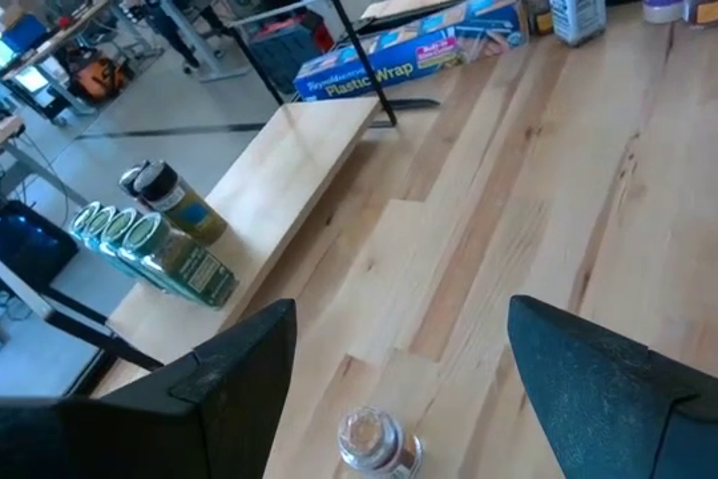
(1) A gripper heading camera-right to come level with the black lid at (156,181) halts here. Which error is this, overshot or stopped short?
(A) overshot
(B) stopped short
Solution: (A) overshot
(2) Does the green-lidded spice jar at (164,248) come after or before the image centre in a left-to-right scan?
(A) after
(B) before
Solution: (B) before
